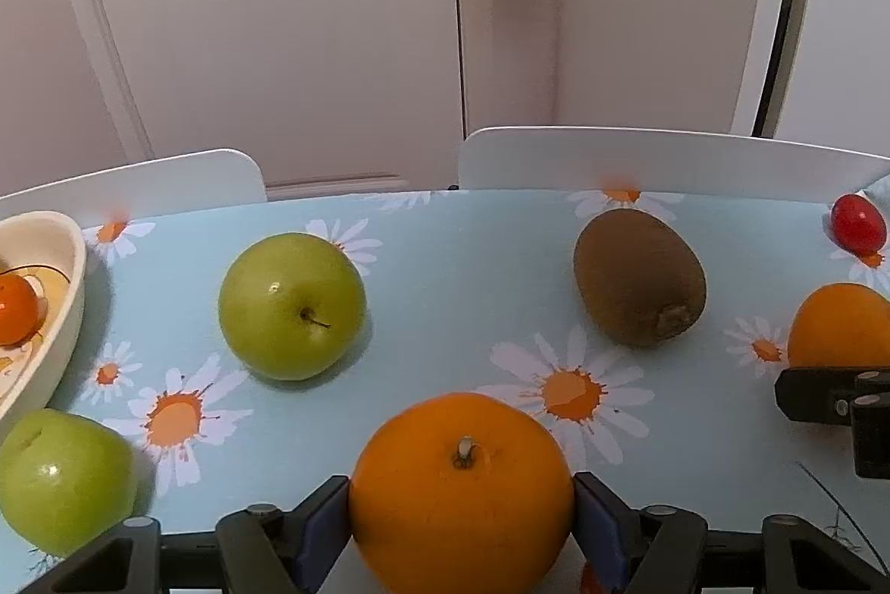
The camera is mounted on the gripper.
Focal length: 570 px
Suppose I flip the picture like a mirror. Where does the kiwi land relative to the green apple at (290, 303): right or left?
Left

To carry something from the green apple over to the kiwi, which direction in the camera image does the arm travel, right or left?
Right

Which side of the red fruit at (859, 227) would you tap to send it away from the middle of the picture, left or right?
Left

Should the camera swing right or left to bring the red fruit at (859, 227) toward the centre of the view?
Right

